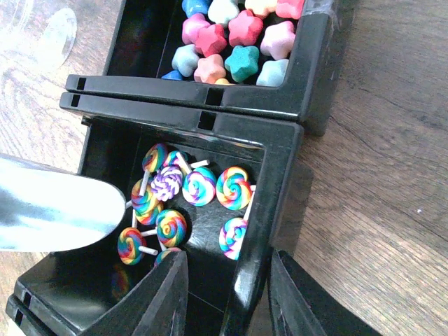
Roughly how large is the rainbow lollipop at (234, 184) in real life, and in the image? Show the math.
True span ~ 2.5 cm
Edge pixels: (234, 166), (234, 209)
Apparent span = 209 - 166 = 43 px
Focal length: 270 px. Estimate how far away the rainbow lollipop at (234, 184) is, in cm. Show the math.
Distance from the camera = focal length * true span / apparent span = 270 * 2.5 / 43 = 15.7 cm
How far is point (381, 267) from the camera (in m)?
0.135
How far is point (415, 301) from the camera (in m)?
0.127
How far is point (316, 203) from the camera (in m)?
0.155
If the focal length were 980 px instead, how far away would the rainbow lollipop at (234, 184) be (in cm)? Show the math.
Distance from the camera = focal length * true span / apparent span = 980 * 2.5 / 43 = 57.0 cm
